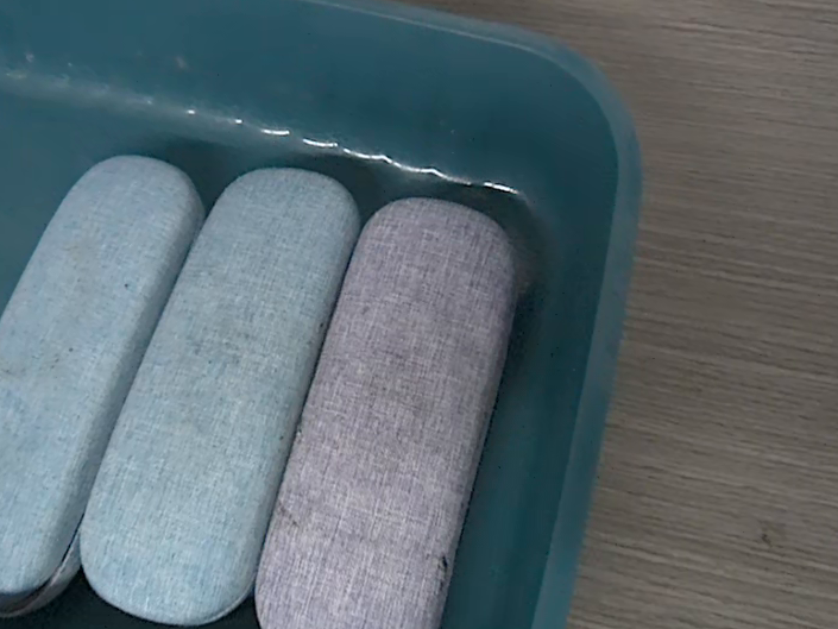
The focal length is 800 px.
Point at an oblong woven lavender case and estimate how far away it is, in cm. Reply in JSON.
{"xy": [353, 582], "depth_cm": 24.2}
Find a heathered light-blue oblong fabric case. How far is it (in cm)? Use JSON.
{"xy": [20, 458], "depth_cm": 26.9}
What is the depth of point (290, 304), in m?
0.273
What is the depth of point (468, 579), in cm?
27.0
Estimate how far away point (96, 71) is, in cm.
35.5
